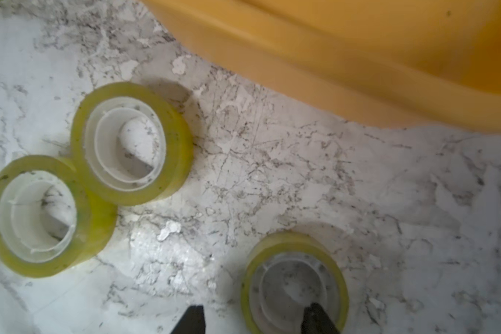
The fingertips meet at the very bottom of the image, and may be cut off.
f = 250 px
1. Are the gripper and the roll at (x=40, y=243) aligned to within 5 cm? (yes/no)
no
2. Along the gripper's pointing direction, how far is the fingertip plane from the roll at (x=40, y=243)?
approximately 24 mm
